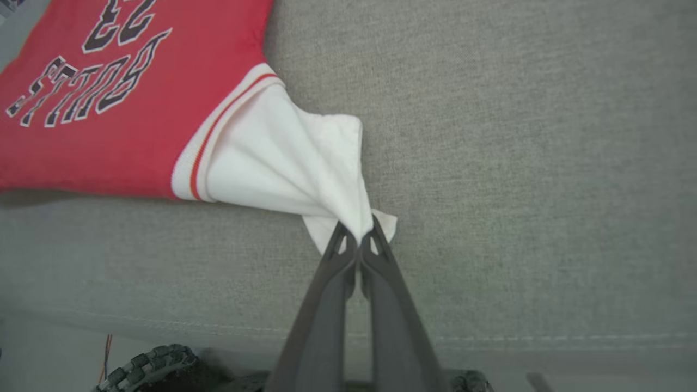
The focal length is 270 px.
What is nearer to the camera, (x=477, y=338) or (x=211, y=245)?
(x=477, y=338)

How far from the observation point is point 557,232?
11.0 centimetres

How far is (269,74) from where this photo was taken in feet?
0.44

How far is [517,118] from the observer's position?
0.388 feet

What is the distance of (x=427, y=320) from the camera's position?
0.12 metres

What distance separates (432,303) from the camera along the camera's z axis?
12.3 centimetres

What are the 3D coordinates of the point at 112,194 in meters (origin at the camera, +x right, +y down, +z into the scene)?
(-0.154, -0.001, 0.171)

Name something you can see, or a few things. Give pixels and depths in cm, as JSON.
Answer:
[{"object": "number", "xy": [130, 20], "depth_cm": 18.5}]

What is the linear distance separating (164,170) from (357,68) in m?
0.12

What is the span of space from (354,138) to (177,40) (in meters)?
0.14

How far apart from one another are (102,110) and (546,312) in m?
0.27

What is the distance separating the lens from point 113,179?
0.16 metres

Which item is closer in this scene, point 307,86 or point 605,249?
point 605,249

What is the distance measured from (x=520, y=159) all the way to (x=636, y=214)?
47 mm

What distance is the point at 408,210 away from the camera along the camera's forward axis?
0.13 m

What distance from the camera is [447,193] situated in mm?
124

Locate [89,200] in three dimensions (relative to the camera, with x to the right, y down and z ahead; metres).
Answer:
(-0.194, 0.004, 0.194)

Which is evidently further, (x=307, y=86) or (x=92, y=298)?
(x=92, y=298)
